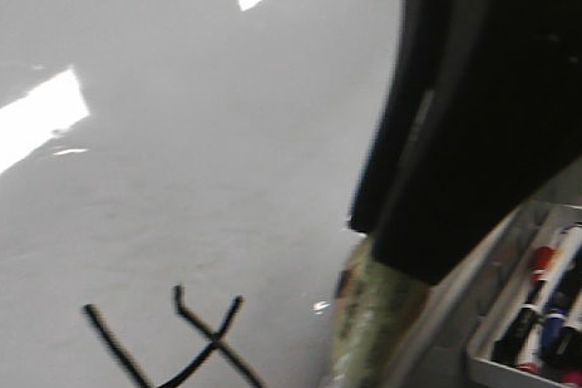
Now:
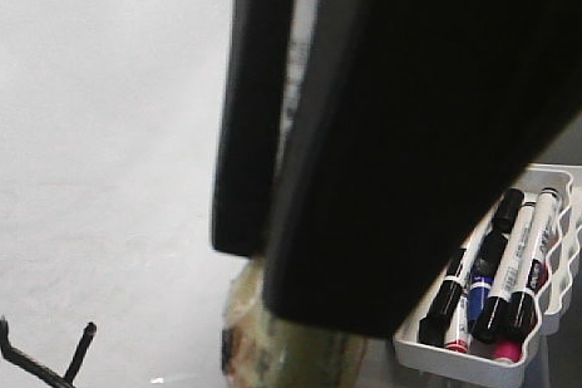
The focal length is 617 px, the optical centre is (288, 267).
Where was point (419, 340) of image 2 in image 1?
[492, 359]
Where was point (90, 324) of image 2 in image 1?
[240, 297]
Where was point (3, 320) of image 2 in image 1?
[180, 286]
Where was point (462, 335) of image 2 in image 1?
[533, 359]
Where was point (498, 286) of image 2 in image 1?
[573, 318]
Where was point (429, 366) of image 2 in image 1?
[499, 383]
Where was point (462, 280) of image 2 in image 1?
[539, 309]
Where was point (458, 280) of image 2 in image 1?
[535, 309]
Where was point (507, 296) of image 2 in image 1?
[580, 328]
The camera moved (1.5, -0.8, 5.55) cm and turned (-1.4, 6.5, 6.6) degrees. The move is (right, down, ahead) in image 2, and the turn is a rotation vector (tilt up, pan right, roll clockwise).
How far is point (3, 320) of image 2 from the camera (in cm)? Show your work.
In image 1: (180, 286)
Lens distortion: small
With the camera's turn undone = (180, 286) rotated by (1.4, -6.5, -6.6) degrees = (108, 288)
Shift in x = 108 - 3 = 105 px
Pixels from centre = 108 - 288 = -180 px
Depth = (focal length * move right - pixels from centre * move ahead) / shift = (617 * 1.5 - (-180) * 5.55) / 105 = (925.5 - (-999)) / 105 = 1924.5 / 105 = 18.3 cm
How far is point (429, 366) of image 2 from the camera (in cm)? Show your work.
In image 1: (499, 383)
Lens distortion: small
With the camera's turn undone = (499, 383) rotated by (1.4, -6.5, -6.6) degrees = (433, 344)
Shift in y = 344 - 366 = -22 px
Pixels from centre = 344 - 267 = 77 px
Depth = (focal length * move down - pixels from centre * move ahead) / shift = (617 * (-0.8) - 77 * 5.55) / (-22) = (-493.6 - 427.35) / (-22) = -920.95 / (-22) = 41.9 cm
